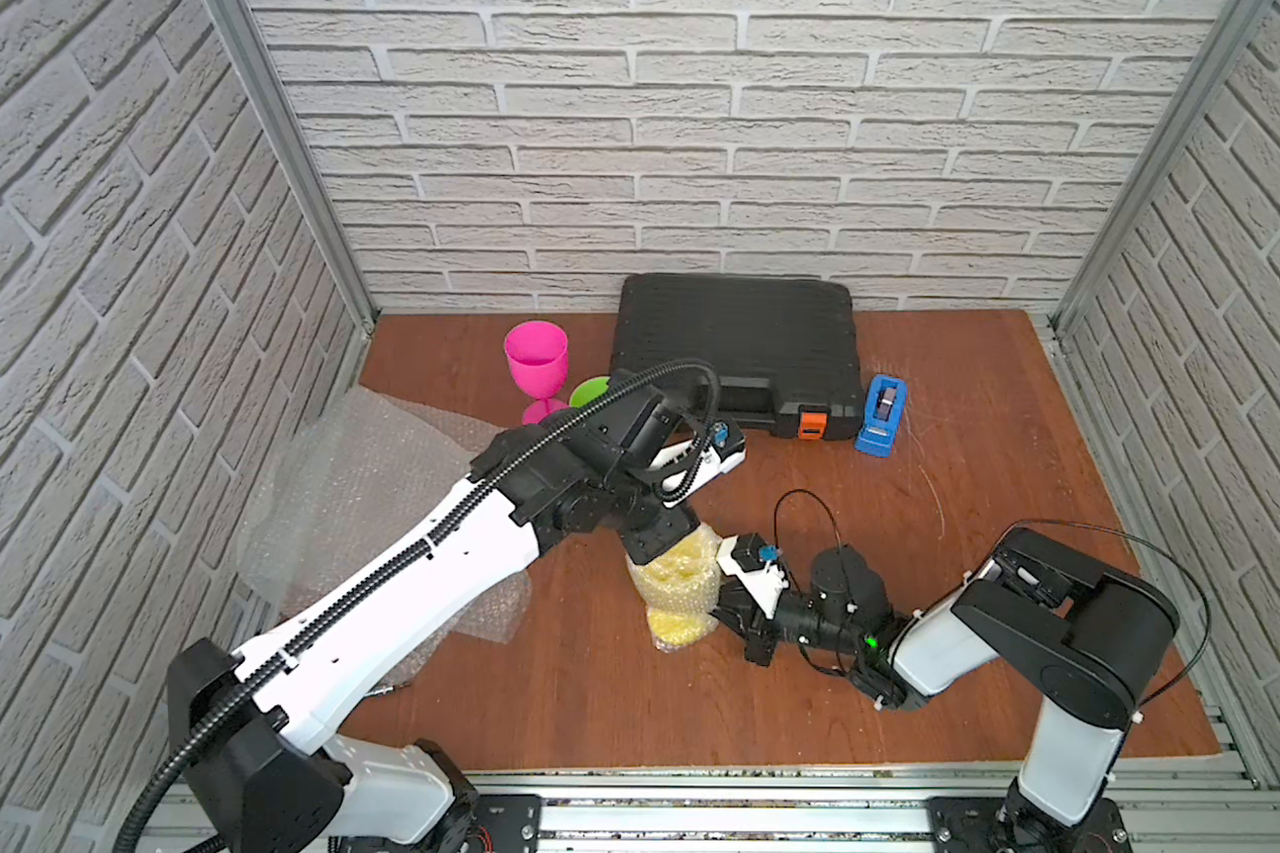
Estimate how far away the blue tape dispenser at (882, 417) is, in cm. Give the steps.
True size ≈ 12.4 cm
Edges: (873, 458), (890, 376)
Size in pixels = sqrt((890 - 873)^2 + (458 - 376)^2) = 84 px
Focal length ≈ 730 px
Distance from the camera = focal length * true size / size in pixels = 730 * 12.4 / 84 = 107.8 cm
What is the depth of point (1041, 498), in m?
1.02
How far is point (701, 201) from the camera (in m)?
1.10
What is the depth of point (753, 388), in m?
1.04
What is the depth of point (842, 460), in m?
1.06
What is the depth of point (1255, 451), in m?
0.86
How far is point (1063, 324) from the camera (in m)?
1.25
